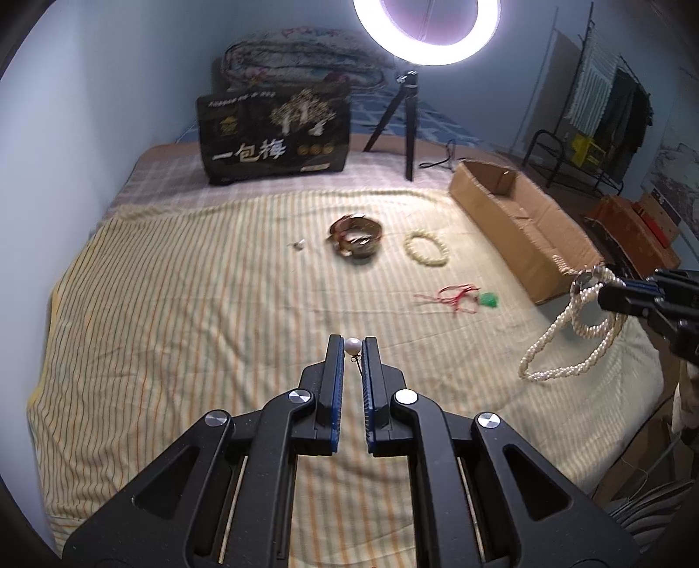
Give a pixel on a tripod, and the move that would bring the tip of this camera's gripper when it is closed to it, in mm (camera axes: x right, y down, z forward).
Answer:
(410, 124), offset (108, -302, 281)

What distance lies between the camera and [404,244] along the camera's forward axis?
32.5 cm

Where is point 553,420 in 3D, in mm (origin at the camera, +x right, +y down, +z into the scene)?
(210, 149, 187)

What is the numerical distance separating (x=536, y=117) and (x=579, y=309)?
2.481m

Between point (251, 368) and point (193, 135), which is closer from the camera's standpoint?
point (251, 368)

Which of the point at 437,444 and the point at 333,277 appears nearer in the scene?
the point at 437,444

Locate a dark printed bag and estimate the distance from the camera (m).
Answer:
[275,135], 0.357 m

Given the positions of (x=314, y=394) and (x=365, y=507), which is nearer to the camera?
(x=314, y=394)

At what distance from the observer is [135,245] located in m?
0.263

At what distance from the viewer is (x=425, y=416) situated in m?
0.069

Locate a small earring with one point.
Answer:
(299, 244)

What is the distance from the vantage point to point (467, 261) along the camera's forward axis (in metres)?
0.320

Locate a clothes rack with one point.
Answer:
(603,109)

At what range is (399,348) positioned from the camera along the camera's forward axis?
233 millimetres

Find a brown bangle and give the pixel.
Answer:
(357, 237)

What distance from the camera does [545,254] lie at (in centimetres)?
25.3

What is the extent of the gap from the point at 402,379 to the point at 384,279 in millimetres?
195

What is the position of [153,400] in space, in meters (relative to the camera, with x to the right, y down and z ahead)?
(-0.163, 0.103, 0.164)

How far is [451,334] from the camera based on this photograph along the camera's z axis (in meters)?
0.248

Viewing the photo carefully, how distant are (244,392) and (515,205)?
53.5cm

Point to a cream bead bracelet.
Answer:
(426, 247)

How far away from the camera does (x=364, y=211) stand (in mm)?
359

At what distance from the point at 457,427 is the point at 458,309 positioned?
0.713 ft
